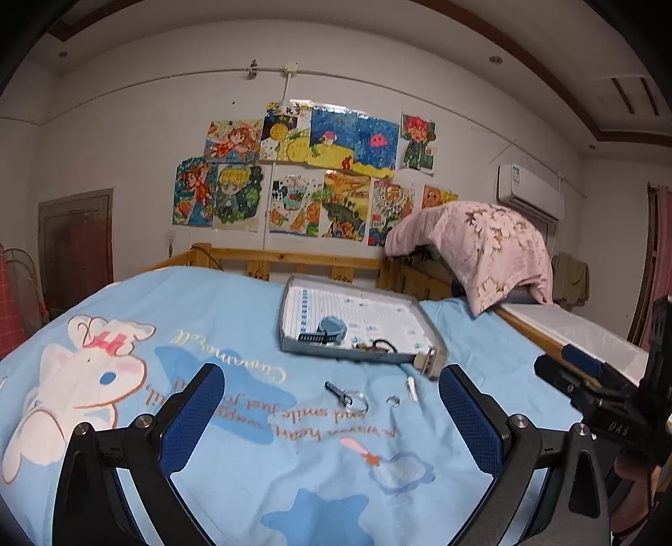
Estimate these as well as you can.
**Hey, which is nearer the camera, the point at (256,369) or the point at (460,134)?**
The point at (256,369)

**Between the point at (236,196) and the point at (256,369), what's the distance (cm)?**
About 109.7 centimeters

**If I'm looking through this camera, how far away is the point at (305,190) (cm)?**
About 126.3 centimeters

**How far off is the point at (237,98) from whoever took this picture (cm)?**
About 103.0 centimeters

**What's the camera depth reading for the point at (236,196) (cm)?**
About 120.7 centimeters

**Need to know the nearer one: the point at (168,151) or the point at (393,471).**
The point at (393,471)

